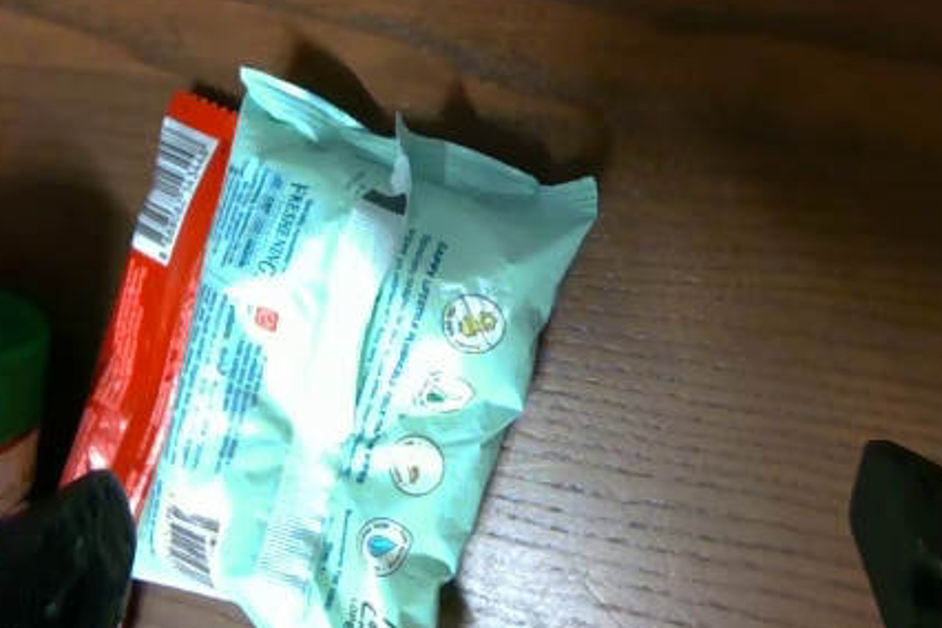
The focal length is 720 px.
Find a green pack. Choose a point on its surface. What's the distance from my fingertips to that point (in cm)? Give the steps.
Where the fingertips would meet: pixel (472, 521), depth ≈ 9.5 cm
Green pack: pixel (394, 246), depth ≈ 14.1 cm
Forward = object depth − fingertip depth = 14.1 − 9.5 = 4.6 cm
Right of the fingertips ≈ -1.5 cm
Down from the fingertips ≈ -3.7 cm
Distance = √(forward² + right² + down²) = √(4.6² + (-1.5)² + (-3.7)²) = 6.1 cm
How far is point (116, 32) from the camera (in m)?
0.181
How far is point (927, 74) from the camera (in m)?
0.139
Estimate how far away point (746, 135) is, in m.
0.148
